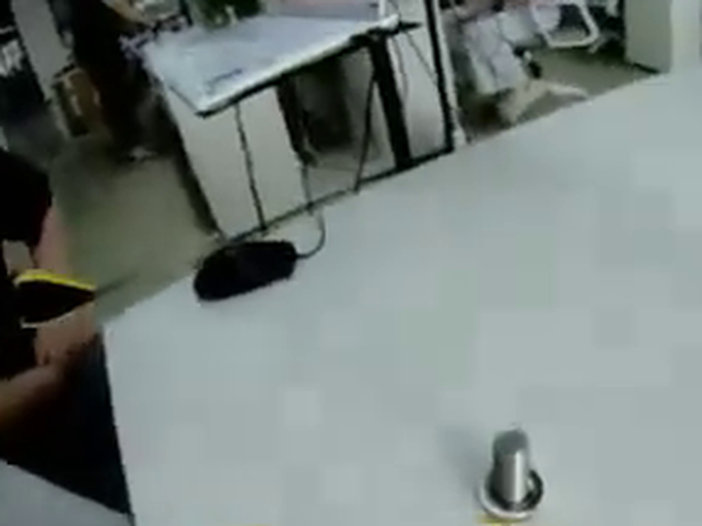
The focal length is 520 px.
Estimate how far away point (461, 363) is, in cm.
37.9
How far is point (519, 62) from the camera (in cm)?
217.3
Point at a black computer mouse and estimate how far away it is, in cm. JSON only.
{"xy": [236, 270], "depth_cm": 51.0}
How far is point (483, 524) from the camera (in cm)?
27.9
